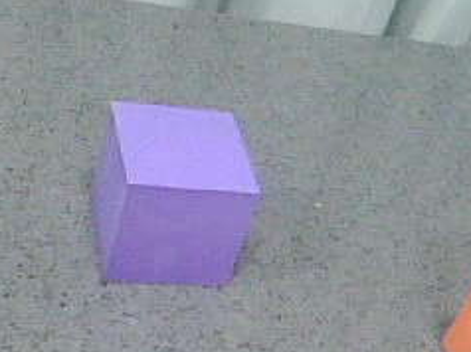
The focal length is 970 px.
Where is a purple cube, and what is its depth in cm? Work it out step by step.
Pixel: (173, 196)
Endpoints: (168, 283), (184, 108)
Size in the image = sqrt((184 - 168)^2 + (283 - 108)^2) = 176 px
Actual size: about 8.3 cm
Depth = focal length * actual size / size in the image = 970 * 8.3 / 176 = 45.7 cm
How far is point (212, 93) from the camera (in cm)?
58.8
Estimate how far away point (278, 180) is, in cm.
54.1
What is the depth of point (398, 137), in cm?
60.4
